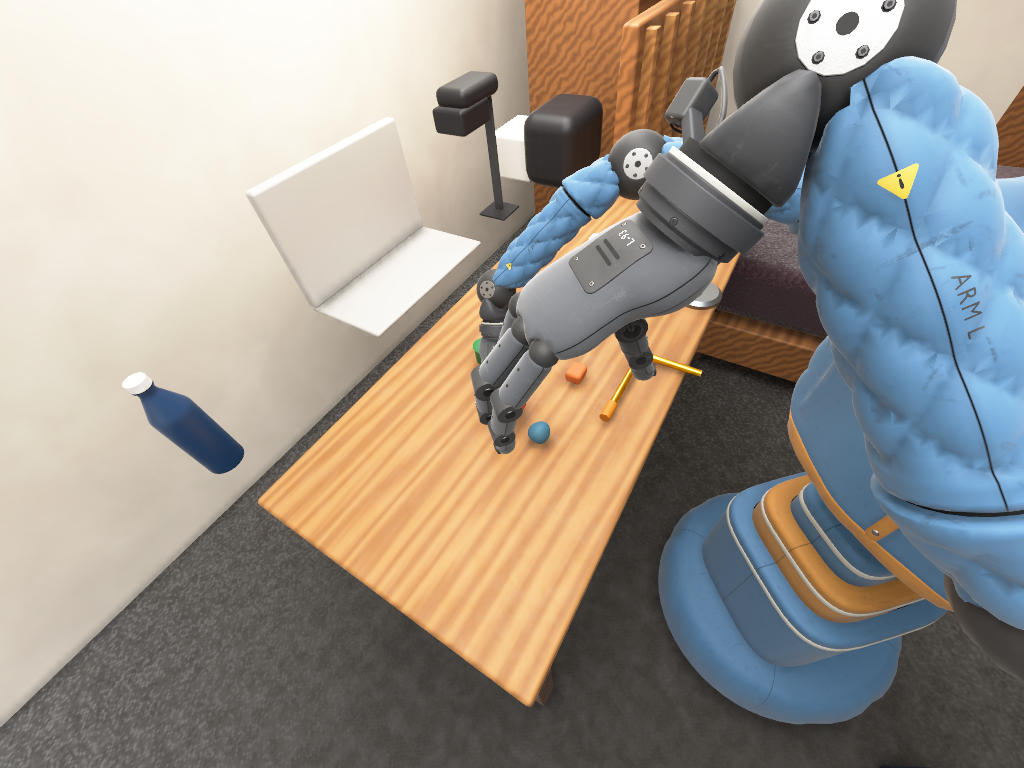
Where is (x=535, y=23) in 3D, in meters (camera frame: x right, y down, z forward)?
(0.088, -1.355, 1.589)

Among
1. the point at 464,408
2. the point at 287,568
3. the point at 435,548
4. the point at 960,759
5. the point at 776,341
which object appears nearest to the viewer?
the point at 435,548

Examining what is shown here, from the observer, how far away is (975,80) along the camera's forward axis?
1625mm

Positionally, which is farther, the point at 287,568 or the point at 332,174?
the point at 287,568

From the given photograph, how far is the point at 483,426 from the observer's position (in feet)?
2.821

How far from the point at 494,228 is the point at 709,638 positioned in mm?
2211

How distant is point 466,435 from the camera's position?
2.787 ft

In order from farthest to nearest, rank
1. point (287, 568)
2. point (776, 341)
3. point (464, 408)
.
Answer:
point (776, 341) > point (287, 568) > point (464, 408)

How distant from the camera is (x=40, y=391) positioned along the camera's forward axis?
3.438ft

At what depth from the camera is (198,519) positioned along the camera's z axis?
1533mm

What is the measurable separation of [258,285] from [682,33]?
1.616 meters

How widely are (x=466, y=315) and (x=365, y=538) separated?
1.925 ft

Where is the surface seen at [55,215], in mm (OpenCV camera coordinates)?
(-1042, -385, 965)

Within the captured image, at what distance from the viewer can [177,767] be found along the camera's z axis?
1134mm

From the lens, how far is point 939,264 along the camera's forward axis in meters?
0.158

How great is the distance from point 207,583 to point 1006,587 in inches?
73.84

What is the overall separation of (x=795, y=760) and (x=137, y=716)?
178.2 centimetres

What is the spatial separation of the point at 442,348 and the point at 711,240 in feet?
2.832

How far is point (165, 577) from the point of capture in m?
1.471

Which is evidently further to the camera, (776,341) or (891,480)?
(776,341)

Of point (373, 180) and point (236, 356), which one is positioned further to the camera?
point (236, 356)

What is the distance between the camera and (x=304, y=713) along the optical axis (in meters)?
1.186

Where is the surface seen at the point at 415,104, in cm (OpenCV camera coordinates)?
(-39.0, -113.0, 170.8)
